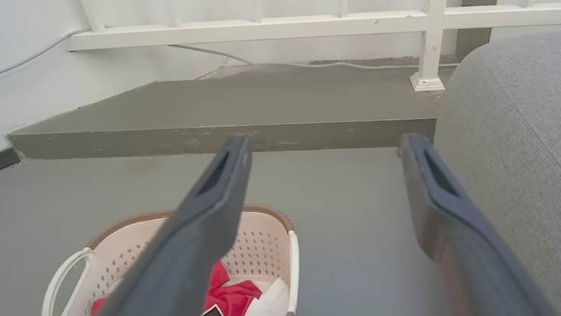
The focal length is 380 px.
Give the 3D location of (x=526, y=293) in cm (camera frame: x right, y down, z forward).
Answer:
(4.2, 2.3, 6.3)

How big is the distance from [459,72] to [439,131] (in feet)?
0.349

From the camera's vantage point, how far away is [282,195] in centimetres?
77.8

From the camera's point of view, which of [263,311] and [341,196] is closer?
[263,311]

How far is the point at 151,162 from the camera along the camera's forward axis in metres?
0.923

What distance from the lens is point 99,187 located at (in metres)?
0.876

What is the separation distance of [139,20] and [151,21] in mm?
31

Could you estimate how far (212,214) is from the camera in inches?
3.35

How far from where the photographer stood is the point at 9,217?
83.3cm

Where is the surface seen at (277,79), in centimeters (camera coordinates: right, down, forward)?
(-0.7, -22.2, 104.1)

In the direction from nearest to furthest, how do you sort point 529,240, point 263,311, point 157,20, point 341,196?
point 529,240 → point 263,311 → point 341,196 → point 157,20

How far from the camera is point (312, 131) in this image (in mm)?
854

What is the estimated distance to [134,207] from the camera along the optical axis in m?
0.809

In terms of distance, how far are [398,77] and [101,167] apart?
78.1 centimetres

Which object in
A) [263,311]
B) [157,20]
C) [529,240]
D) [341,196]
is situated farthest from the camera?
[157,20]

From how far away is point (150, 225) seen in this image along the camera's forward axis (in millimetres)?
582

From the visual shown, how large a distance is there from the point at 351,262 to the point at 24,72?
0.855 meters

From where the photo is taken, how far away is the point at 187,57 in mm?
1133

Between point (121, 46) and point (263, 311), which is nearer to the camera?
point (263, 311)

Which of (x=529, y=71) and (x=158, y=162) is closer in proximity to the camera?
(x=529, y=71)

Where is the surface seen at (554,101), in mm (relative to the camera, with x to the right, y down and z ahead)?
(281, -56, 353)

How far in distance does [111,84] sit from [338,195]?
70.3 centimetres

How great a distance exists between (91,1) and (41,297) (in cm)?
63.3
